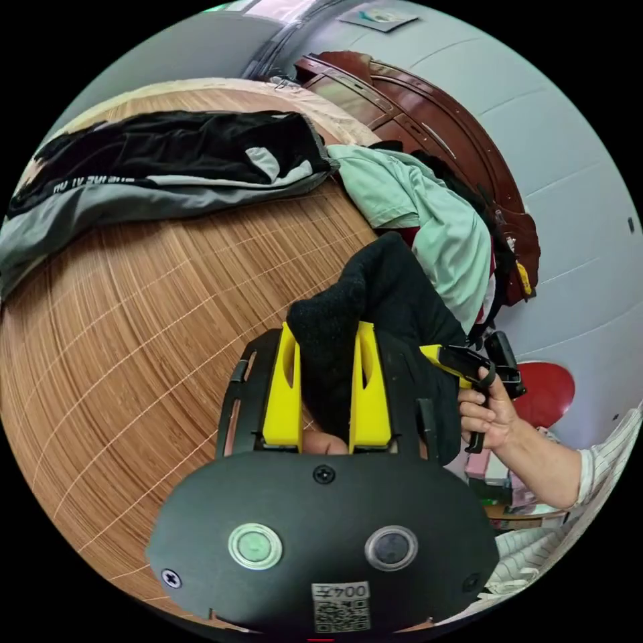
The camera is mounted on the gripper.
A string stretched from the surface at (169, 374) to the surface at (449, 368) would measure 33.3 cm.
A string stretched from the surface at (187, 240) to the surface at (289, 195) would measure 21.9 cm.
A string stretched from the surface at (315, 188) to the surface at (467, 264) would measure 44.5 cm.
The camera depth at the surface at (315, 188) is 39.0 cm.
Comparing the surface at (289, 195) and the surface at (467, 264), the smaller distance from the camera belongs to the surface at (289, 195).
Ranking the surface at (169, 374) and the surface at (449, 368) by depth, the farther comes out as the surface at (449, 368).
The camera is separated from the surface at (195, 246) by 21.3 cm.
